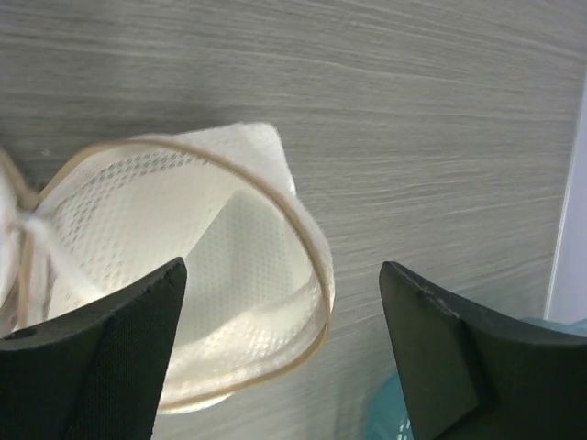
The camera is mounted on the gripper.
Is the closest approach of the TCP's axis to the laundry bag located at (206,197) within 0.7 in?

no

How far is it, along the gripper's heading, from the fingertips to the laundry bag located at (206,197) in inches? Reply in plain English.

About 1.7 in, forward only.

